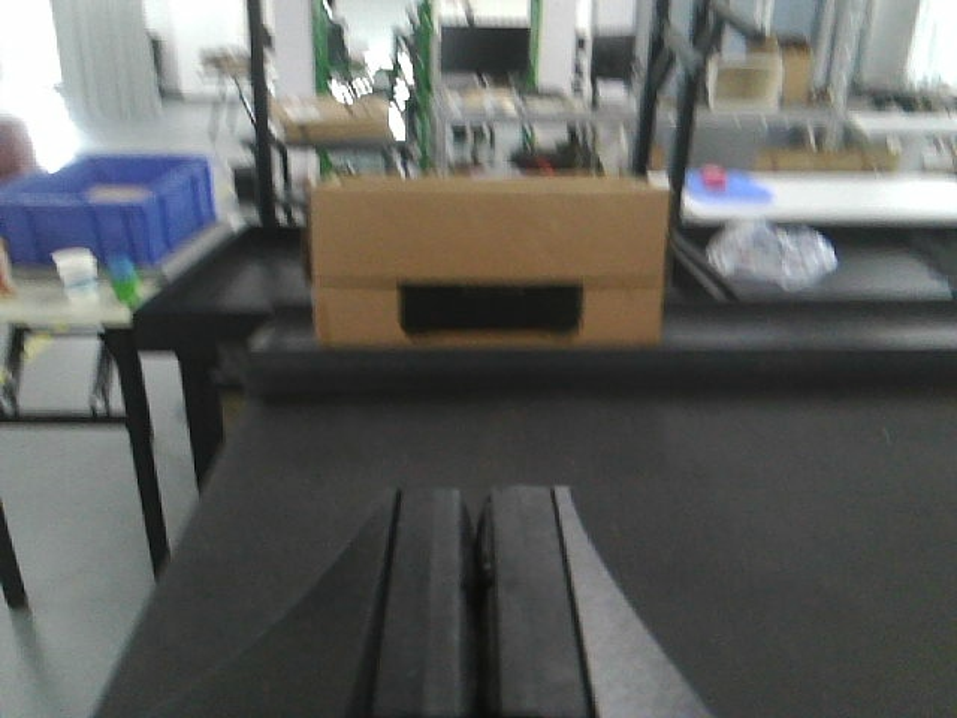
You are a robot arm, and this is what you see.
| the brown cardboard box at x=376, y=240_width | 21.4 cm |
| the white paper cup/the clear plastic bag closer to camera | The white paper cup |
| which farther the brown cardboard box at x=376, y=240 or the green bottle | The green bottle |
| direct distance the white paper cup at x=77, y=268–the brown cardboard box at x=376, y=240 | 73.7 cm |
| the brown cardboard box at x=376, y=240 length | 44.2 cm |
